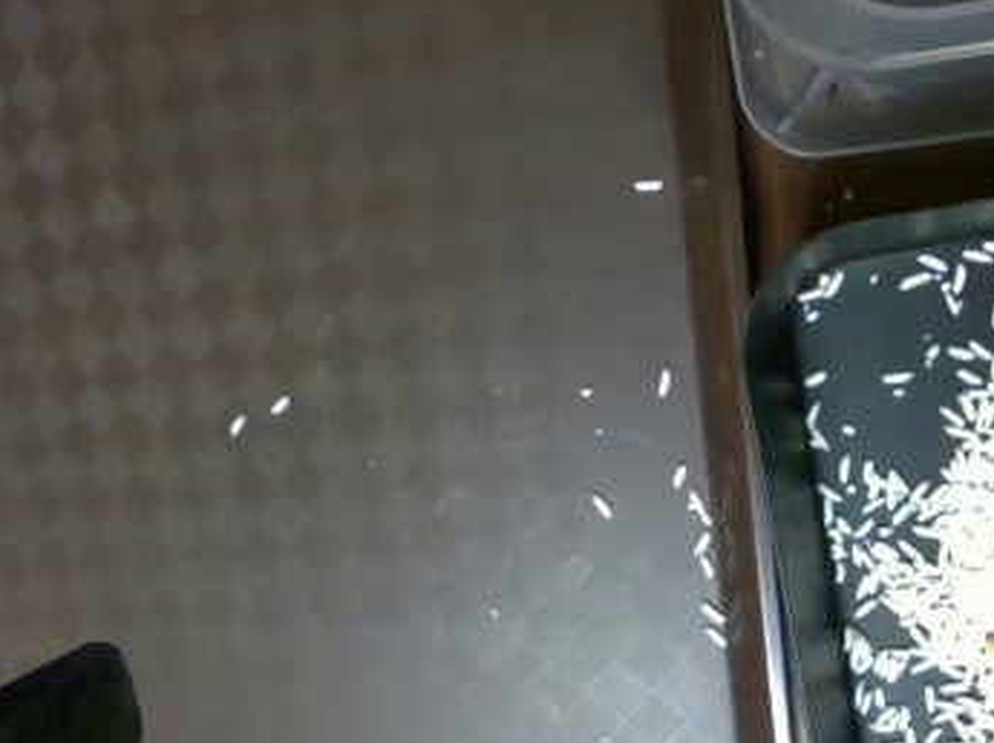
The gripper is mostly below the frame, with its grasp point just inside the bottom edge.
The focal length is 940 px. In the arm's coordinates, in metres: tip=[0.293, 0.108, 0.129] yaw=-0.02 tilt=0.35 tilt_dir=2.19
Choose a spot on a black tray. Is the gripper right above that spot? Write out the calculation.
Black tray: pixel (796, 347)
Where the gripper would land: (709, 452)
Offset right in the picture ~ 0.019 m
Offset up in the picture ~ 0.026 m
Picture right, in the arm's axes = (cos(yaw), sin(yaw)) = (cos(-0.02), sin(-0.02)) = (1.000, -0.020)
Picture up, in the arm's axes = (-sin(yaw), cos(yaw)) = (0.020, 1.000)
Move = offset right * picture right + offset up * picture up = 0.019 * (1.000, -0.020) + 0.026 * (0.020, 1.000) = (0.020, 0.026) m
Target = tip + move = (0.293, 0.108) + (0.020, 0.026) = (0.313, 0.134) m
Length of the move = sqrt(0.020**2 + 0.026**2) = 0.033 m
Lined up (within 0.02 m)? 0.033 >= 0.02, so no
